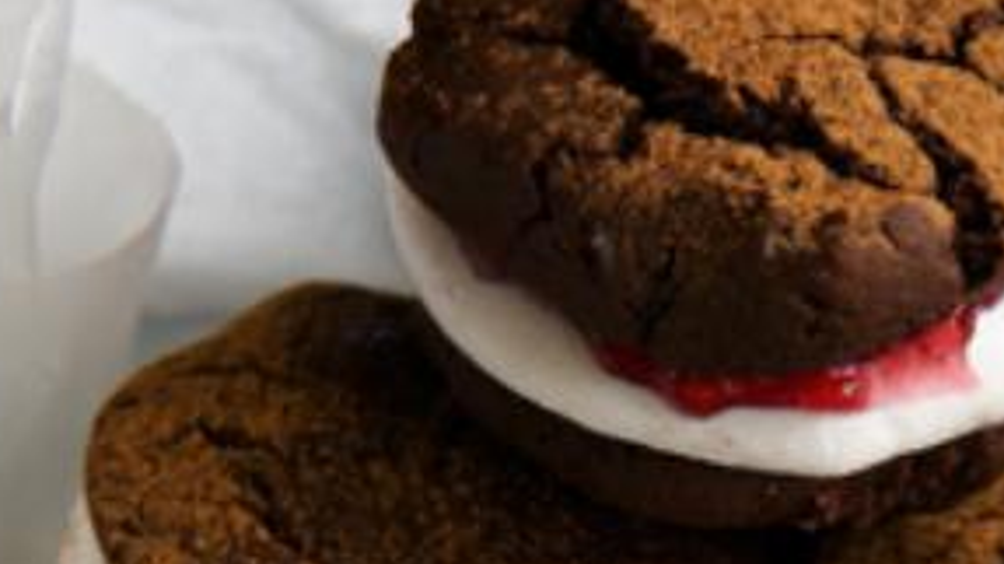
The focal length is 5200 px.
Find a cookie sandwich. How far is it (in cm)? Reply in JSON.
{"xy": [778, 155], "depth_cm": 44.9}
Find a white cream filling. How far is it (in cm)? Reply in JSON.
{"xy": [802, 439], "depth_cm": 45.3}
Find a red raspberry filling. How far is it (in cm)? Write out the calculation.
Location: (816, 387)
Endpoints: (606, 369), (970, 362)
Size in pixels = √((970 − 606)² + (369 − 362)²) = 364 px
Real size ≈ 3.2 cm
Depth = focal length × real size / size in pixels = 5200 × 3.2 / 364 = 45.7 cm
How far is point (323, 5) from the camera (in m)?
0.567
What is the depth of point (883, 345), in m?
0.447
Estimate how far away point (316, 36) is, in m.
0.570
